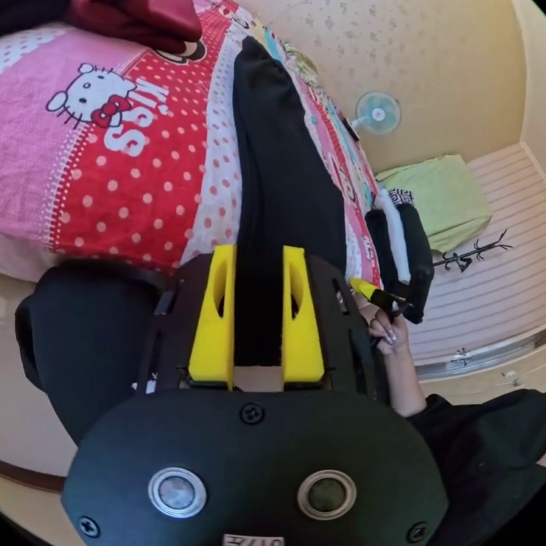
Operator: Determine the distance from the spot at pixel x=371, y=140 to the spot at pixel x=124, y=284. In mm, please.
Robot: 2364 millimetres
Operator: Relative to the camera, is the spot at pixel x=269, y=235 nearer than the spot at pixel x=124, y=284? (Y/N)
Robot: N
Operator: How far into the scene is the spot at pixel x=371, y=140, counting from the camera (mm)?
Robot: 1721 millimetres
